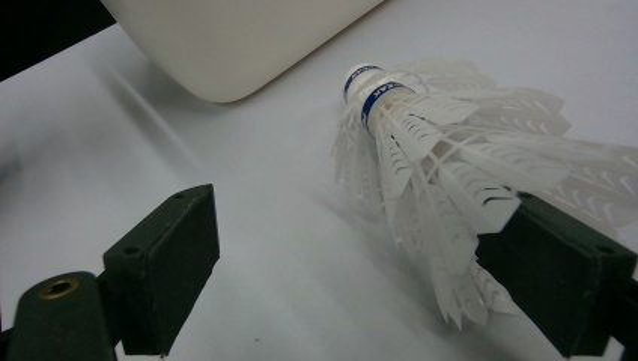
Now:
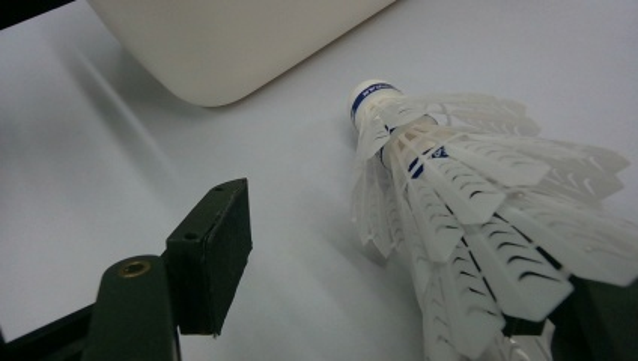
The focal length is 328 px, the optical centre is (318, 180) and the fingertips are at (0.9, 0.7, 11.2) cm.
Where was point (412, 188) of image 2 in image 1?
[385, 146]
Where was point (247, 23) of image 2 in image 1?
[251, 24]
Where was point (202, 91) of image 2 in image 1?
[215, 88]
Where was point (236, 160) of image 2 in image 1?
[247, 147]
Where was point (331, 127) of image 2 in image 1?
[330, 110]
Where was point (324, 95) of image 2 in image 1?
[324, 84]
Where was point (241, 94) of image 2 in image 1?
[252, 88]
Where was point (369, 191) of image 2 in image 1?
[360, 160]
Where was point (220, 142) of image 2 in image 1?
[233, 133]
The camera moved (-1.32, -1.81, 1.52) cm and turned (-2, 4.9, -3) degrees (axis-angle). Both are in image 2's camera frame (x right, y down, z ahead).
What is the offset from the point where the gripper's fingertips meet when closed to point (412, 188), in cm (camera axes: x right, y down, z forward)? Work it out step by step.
Match in image 1: (385, 146)
Lens distortion: small
Without the rotation = (385, 146) rotated by (2, -4.9, 3) degrees = (358, 138)
Parallax in x = 358 - 412 = -54 px
Pixels from centre = 358 - 318 = 40 px
Depth = (focal length × move right - pixels from centre × move ahead) / parallax = (328 × (-1.32) - 40 × 1.52) / (-54) = (-432.96 - 60.8) / (-54) = -493.76 / (-54) = 9.1 cm
Right of the camera = (x - centre x) × depth / focal length = (412 - 318) × 9.1 / 328 = 2.6 cm
Down from the camera = (y - centre y) × depth / focal length = (188 - 180) × 9.1 / 328 = 0.2 cm
From the fingertips = (right, down, depth) - fingertips = (2.6, 0.2, 9.1) - (0.9, 0.7, 11.2) = (1.7, -0.5, -2.1) cm
Between the fingers? maybe
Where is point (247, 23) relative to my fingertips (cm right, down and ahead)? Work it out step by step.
Match in image 1: (251, 24)
Lens distortion: small
Without the rotation = (251, 24) rotated by (2, -4.9, 3) degrees = (229, 2)
Parallax in y = 2 - 23 = -21 px
Pixels from centre = 2 - 180 = -178 px
Depth = (focal length × move down - pixels from centre × move ahead) / parallax = (328 × (-1.81) - (-178) × 1.52) / (-21) = (-593.68 - (-270.56)) / (-21) = -323.12 / (-21) = 15.4 cm
Right of the camera = (x - centre x) × depth / focal length = (247 - 318) × 15.4 / 328 = -3.3 cm
Down from the camera = (y - centre y) × depth / focal length = (23 - 180) × 15.4 / 328 = -7.4 cm
From the fingertips = (right, down, depth) - fingertips = (-3.3, -7.4, 15.4) - (0.9, 0.7, 11.2) = (-4.2, -8.1, 4.2) cm
Between the fingers? no
